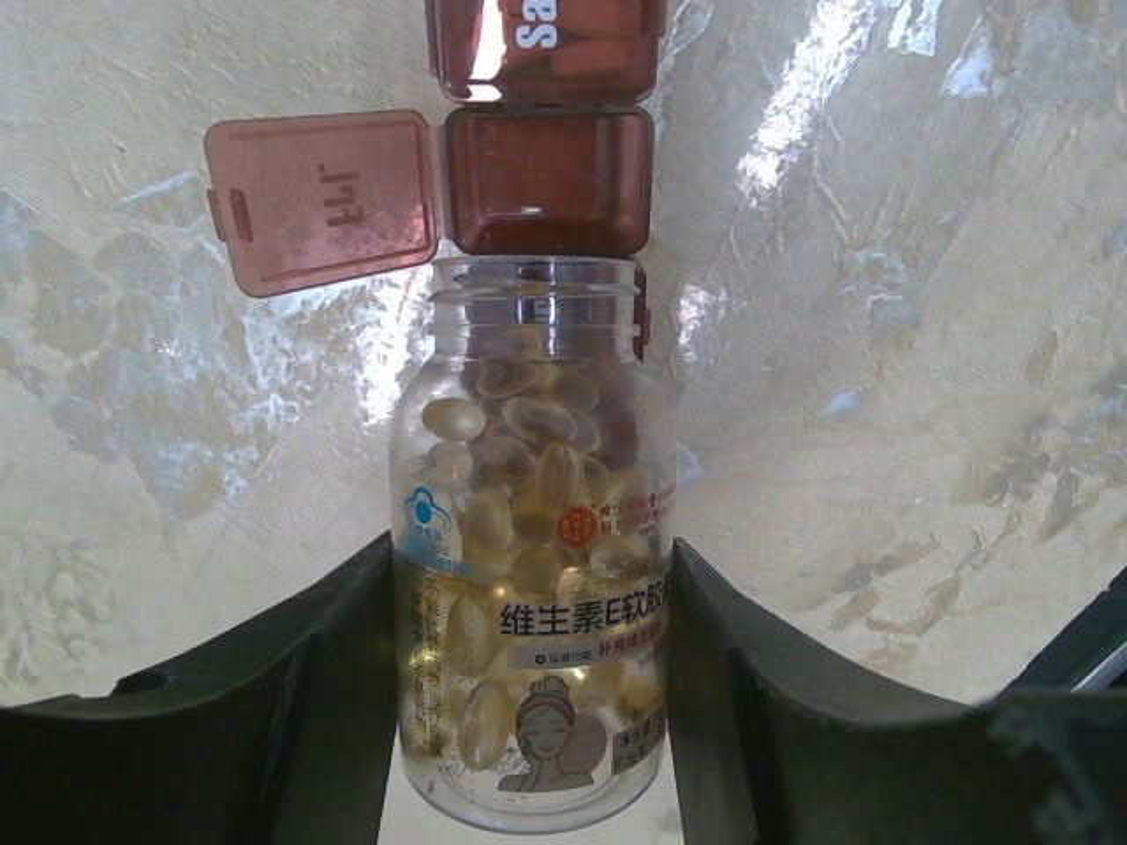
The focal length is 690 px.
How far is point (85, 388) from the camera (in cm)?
17.5
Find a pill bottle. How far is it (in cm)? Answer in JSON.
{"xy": [534, 444], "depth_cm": 10.5}
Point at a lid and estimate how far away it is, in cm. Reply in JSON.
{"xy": [499, 51], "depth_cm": 11.7}
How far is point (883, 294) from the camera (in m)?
0.161
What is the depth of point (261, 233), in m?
0.111
